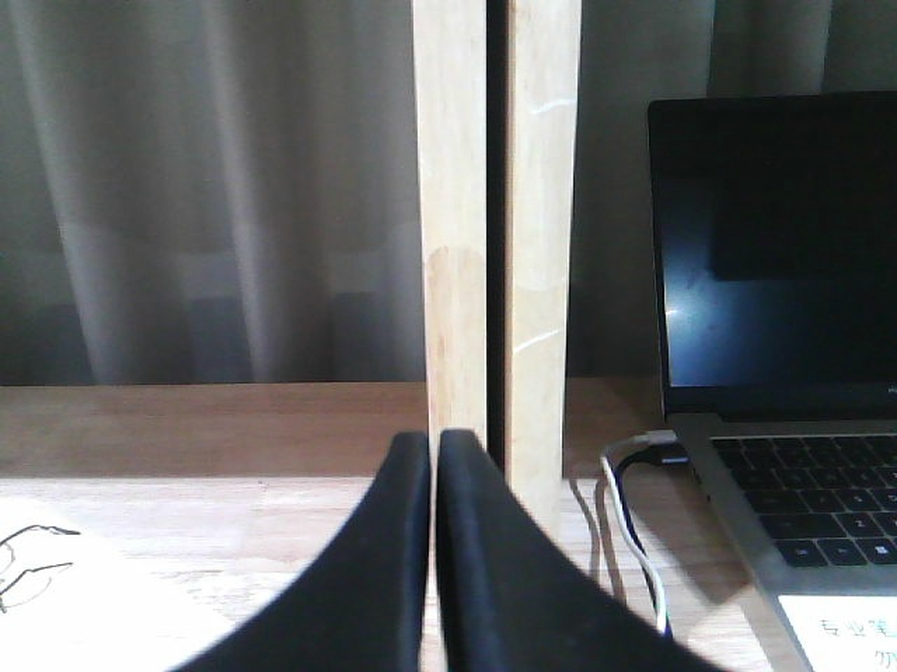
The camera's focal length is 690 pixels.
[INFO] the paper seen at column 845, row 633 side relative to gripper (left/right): Right
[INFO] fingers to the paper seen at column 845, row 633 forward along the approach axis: 12 centimetres
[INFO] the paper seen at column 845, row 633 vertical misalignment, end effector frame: 16 centimetres down
